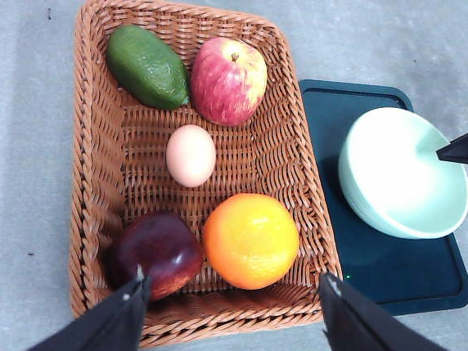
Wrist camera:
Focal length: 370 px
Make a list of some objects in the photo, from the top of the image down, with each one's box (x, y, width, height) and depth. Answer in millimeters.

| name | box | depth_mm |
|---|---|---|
| brown wicker basket | [69, 0, 272, 347] | 325 |
| green avocado | [107, 25, 82, 85] | 320 |
| red apple | [191, 38, 76, 88] | 318 |
| orange fruit | [203, 194, 96, 96] | 276 |
| dark purple fruit | [105, 211, 98, 89] | 255 |

